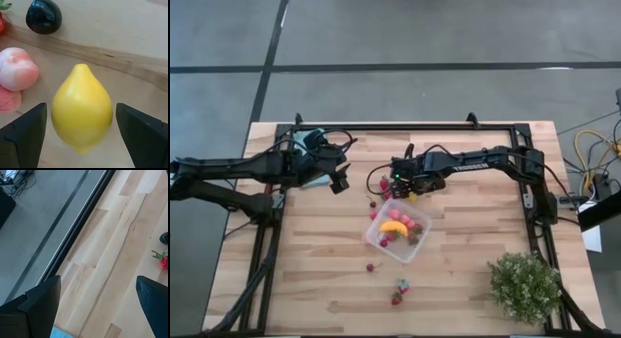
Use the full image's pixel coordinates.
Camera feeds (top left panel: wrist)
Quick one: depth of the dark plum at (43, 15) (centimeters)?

The camera is separated from the dark plum at (43, 15) by 10.5 cm.

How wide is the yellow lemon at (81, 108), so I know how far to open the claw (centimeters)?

Width-wise, the yellow lemon at (81, 108) comes in at 4.5 cm.

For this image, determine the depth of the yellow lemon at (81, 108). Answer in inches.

The yellow lemon at (81, 108) lies at roughly 3.8 in from the camera.

